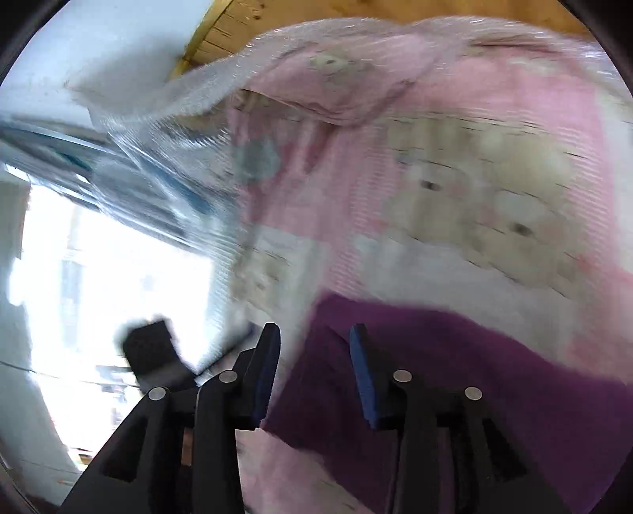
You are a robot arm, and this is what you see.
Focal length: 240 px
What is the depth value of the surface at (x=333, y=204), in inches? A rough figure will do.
10 in

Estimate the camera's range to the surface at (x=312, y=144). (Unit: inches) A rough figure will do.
11 in

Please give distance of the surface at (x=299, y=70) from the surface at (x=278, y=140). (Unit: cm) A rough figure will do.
10 cm

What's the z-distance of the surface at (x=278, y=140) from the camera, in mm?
286 mm

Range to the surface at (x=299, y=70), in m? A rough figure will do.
0.22 m

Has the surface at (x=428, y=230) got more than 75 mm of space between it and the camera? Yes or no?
yes

